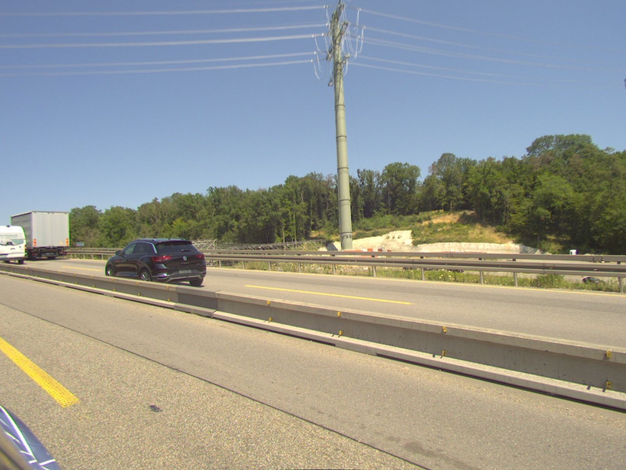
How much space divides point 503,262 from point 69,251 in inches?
1308

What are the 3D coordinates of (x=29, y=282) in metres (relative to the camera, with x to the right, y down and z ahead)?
(-11.05, 1.79, 15.65)

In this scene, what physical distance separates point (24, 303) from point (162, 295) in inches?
161

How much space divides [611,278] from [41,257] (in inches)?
1396

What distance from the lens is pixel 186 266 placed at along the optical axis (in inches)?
409

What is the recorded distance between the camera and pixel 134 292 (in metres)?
9.85

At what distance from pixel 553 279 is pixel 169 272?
35.4 feet

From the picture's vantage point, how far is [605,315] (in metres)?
6.68

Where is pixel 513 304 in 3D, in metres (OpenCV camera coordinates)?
(4.17, 1.40, 7.97)

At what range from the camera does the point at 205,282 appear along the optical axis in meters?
10.7

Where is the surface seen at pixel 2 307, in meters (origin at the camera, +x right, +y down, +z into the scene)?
(-7.29, 1.65, 9.44)

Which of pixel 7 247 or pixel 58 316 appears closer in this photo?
pixel 58 316

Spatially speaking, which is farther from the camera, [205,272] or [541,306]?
[205,272]

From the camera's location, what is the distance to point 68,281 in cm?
1325

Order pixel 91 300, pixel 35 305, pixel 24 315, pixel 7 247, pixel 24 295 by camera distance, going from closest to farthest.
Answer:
pixel 24 315 < pixel 35 305 < pixel 91 300 < pixel 24 295 < pixel 7 247

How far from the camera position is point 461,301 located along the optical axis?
861 centimetres

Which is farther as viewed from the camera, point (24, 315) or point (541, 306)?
point (24, 315)

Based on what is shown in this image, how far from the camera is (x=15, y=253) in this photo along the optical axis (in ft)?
85.0

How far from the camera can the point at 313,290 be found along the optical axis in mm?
10987

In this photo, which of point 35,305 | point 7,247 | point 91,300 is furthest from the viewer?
point 7,247

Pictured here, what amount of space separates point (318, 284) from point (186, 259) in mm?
4036

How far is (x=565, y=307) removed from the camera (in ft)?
24.9

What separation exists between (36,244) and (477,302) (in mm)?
32912
